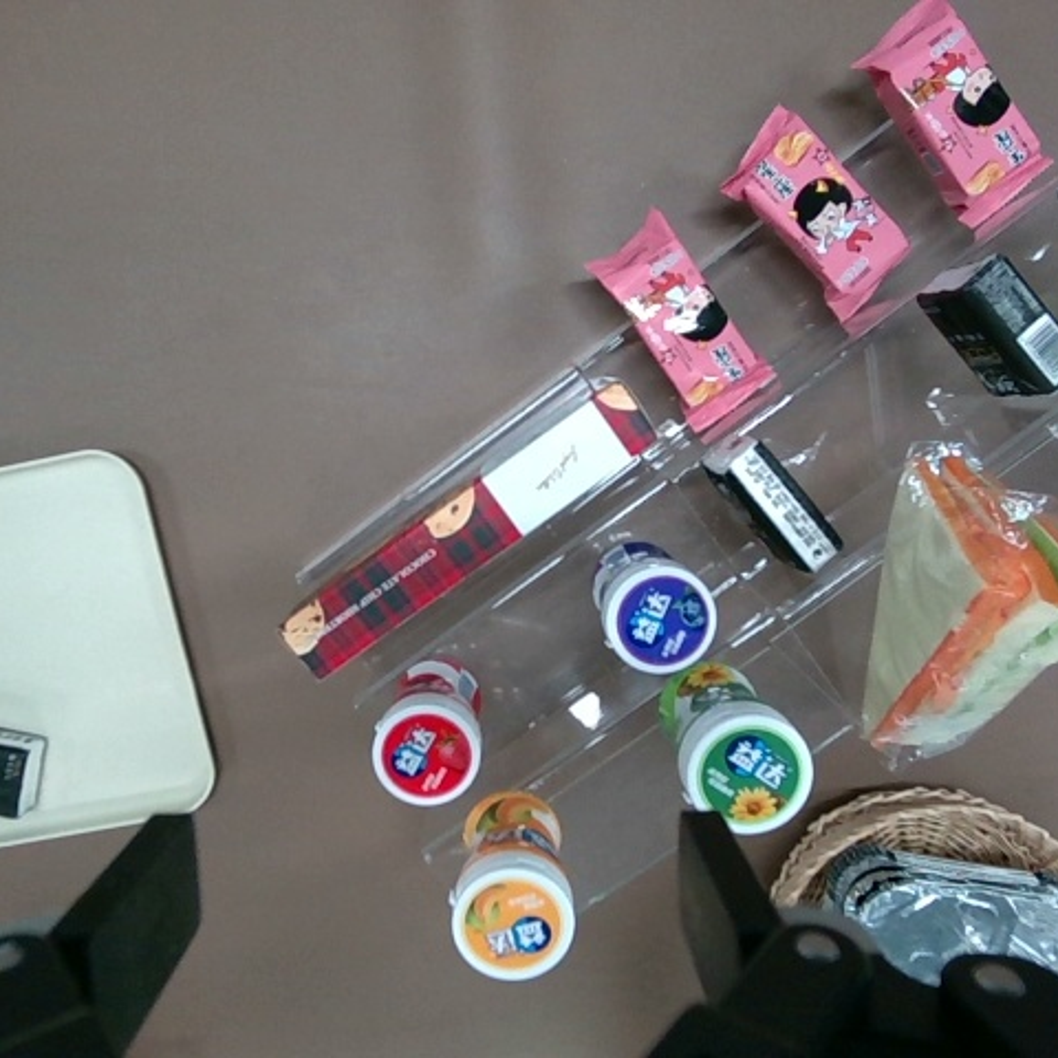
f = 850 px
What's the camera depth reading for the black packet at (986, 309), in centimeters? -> 42.1 centimetres.
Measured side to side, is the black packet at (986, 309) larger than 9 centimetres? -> No.
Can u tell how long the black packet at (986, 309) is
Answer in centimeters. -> 7.9 centimetres.
